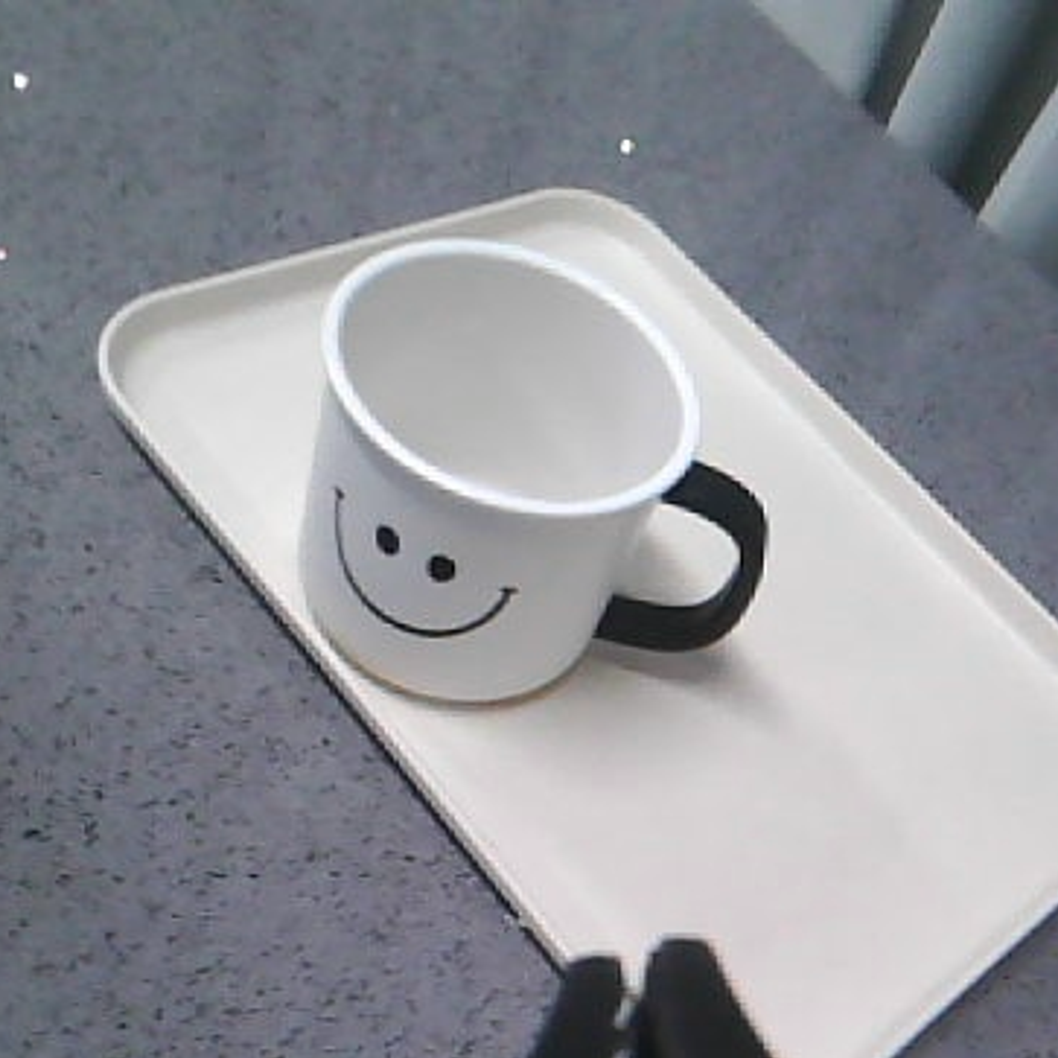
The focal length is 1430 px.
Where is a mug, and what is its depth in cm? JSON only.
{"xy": [505, 435], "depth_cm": 40.8}
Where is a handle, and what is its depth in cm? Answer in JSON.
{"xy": [706, 494], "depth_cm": 36.6}
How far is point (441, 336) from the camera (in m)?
0.378
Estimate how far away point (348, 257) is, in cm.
47.5
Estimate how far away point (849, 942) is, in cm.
38.9
